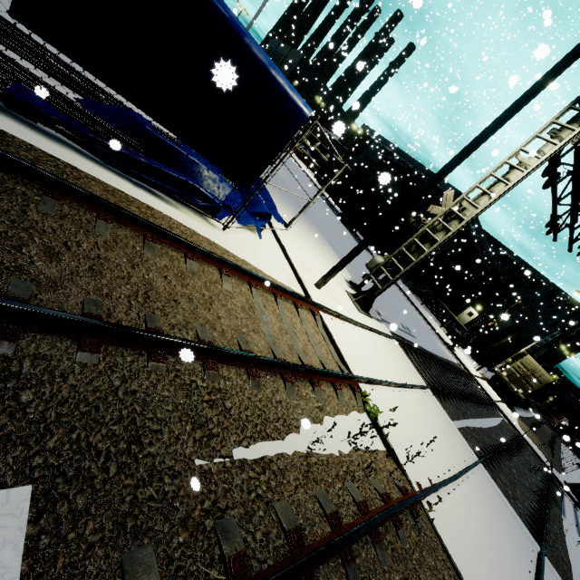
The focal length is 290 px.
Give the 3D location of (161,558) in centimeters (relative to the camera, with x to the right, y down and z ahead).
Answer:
(-90, 189, 204)

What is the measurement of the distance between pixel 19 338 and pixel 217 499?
2.14 metres

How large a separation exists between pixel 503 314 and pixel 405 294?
68.6 feet

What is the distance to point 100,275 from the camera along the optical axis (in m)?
3.29

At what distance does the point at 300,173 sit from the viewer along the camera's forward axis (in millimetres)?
37562

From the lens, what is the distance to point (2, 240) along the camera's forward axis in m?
2.74

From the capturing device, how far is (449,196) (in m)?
9.33

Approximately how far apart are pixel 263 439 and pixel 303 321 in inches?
132

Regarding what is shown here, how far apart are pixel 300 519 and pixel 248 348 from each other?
2.13 meters

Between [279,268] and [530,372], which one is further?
[530,372]

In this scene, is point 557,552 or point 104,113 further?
point 557,552

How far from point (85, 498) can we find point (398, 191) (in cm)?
4103

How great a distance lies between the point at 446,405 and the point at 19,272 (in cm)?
1281

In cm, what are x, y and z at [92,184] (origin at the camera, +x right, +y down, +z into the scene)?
(-300, -161, 441)

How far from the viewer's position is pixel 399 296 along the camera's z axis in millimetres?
24438

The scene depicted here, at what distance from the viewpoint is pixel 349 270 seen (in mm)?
16109

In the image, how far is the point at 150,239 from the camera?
4.30 metres

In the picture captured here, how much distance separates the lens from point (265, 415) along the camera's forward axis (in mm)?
3789

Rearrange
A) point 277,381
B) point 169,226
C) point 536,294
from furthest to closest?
1. point 536,294
2. point 169,226
3. point 277,381

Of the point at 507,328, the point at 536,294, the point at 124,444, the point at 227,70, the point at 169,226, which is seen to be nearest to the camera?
the point at 227,70

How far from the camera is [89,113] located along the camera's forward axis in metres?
5.45

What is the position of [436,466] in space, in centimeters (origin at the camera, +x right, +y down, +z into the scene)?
(317, 382, 628)
